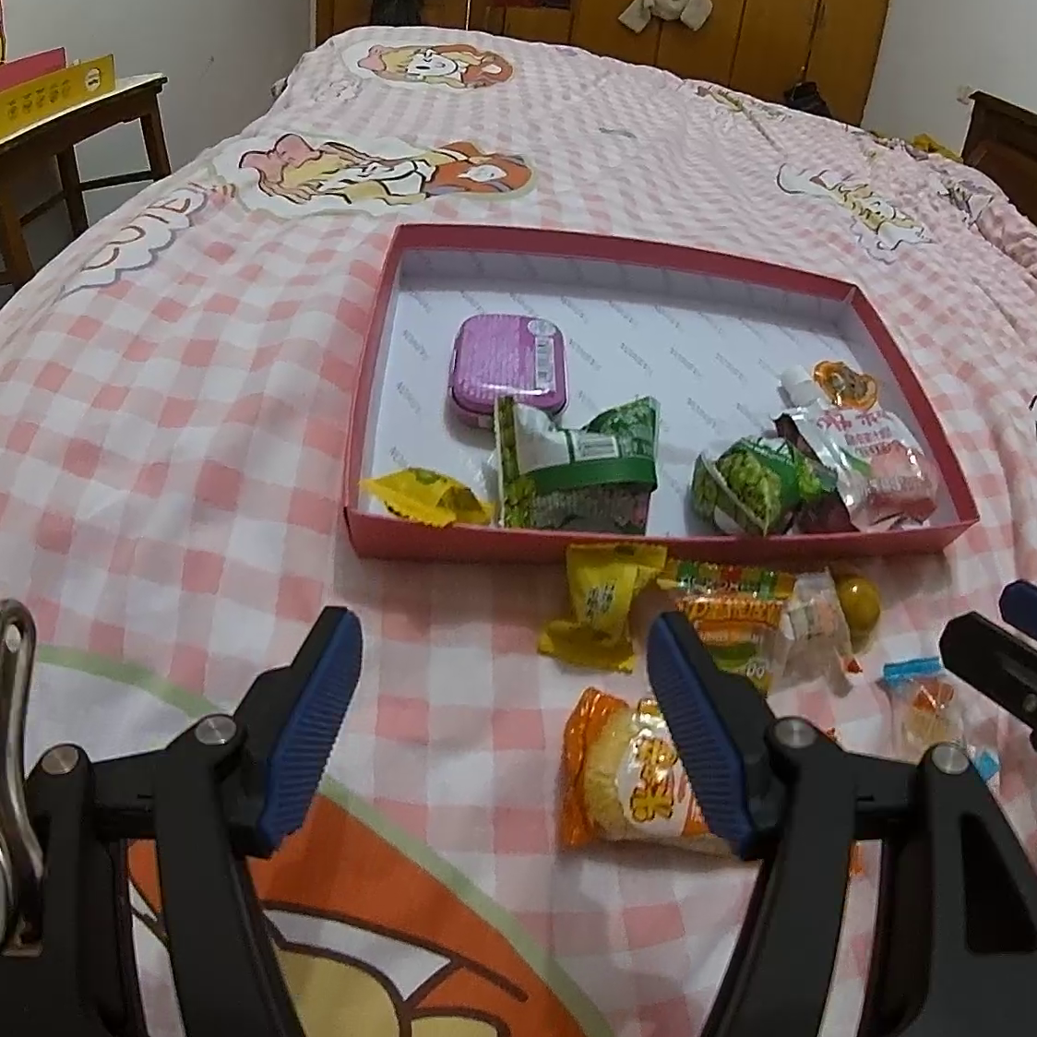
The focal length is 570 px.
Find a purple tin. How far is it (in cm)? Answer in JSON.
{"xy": [511, 369], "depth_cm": 22.9}
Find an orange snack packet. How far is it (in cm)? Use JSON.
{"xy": [622, 775], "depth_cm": 14.1}
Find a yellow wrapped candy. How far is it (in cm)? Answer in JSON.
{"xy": [599, 609], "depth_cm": 17.2}
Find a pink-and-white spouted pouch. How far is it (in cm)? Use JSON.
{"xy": [871, 443], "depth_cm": 21.3}
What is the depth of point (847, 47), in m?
1.845
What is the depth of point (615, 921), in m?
0.125
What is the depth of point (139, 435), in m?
0.202
